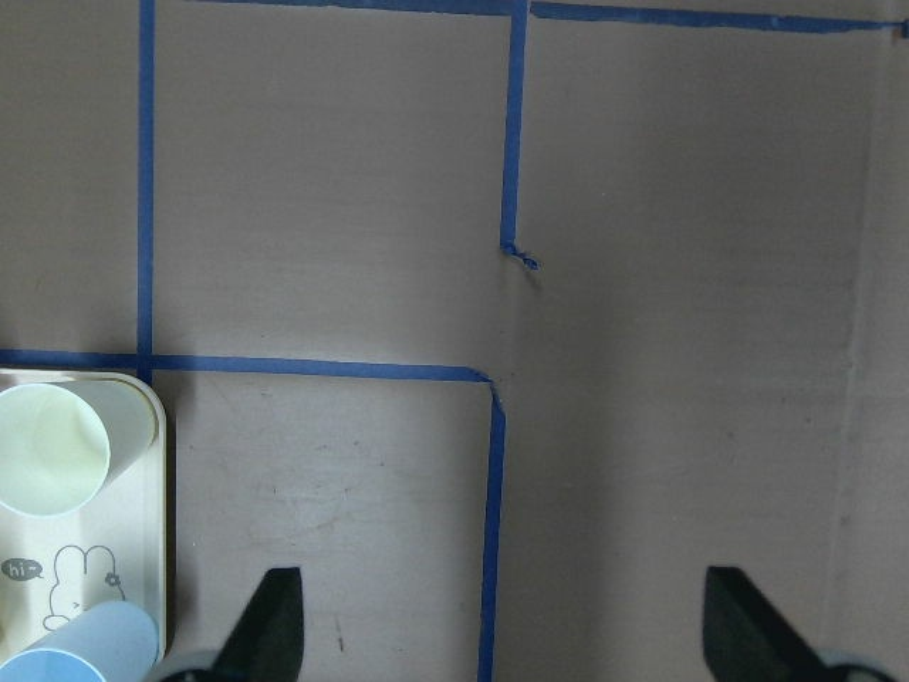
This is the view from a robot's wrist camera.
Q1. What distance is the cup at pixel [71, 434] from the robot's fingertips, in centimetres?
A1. 39.9 cm

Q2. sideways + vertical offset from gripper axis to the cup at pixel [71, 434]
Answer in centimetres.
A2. 27.8 cm left, then 3.7 cm down

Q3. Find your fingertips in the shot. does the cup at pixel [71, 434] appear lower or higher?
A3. higher

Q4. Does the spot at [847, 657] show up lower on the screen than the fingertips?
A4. yes

